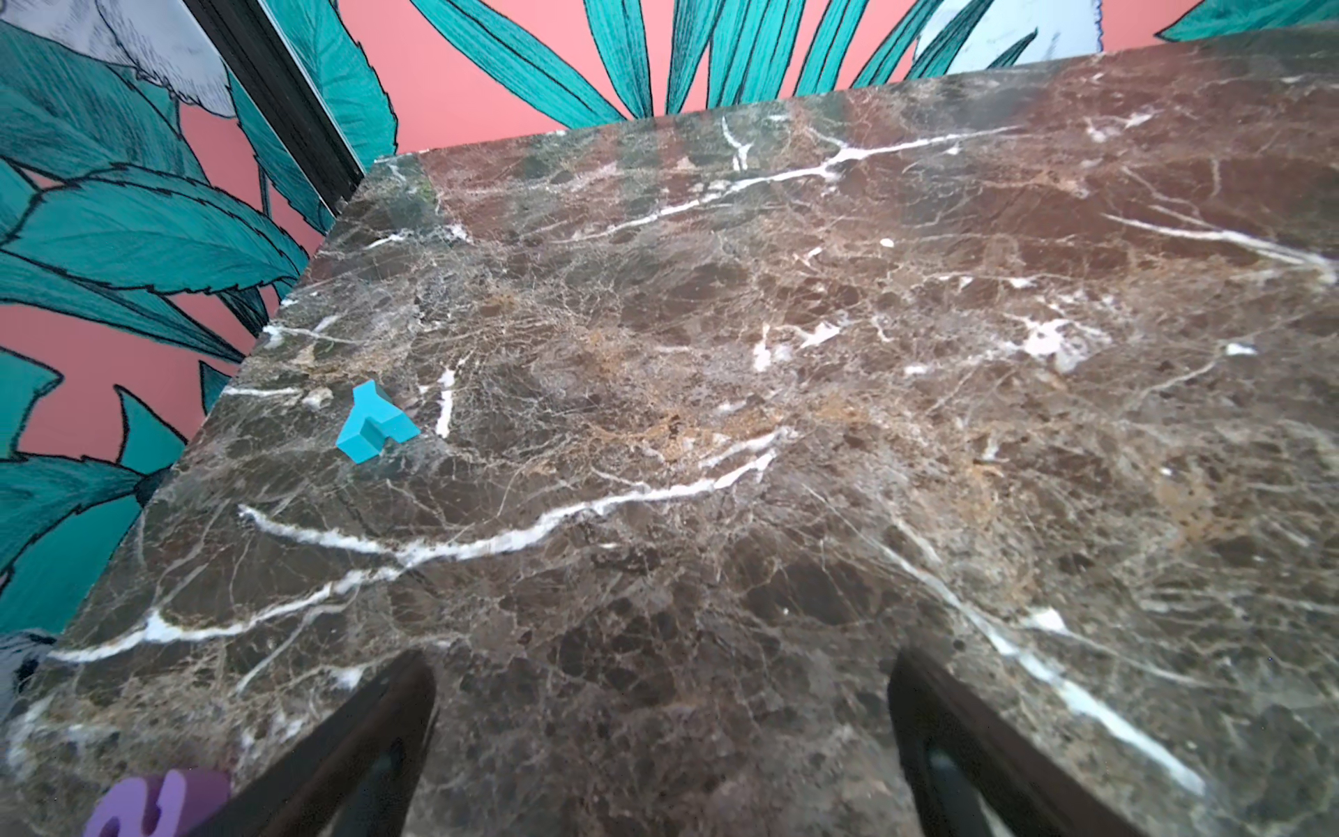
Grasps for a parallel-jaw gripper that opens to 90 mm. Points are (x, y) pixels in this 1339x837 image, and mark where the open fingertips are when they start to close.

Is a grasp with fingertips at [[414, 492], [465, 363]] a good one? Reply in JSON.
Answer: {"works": false, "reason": "misses"}

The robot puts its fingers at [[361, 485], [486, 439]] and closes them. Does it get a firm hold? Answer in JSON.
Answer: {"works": false, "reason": "misses"}

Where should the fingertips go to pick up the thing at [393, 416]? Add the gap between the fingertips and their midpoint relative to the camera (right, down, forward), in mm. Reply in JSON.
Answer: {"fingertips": [[325, 474], [420, 392]], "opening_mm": 51, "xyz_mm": [-130, 10, 217]}

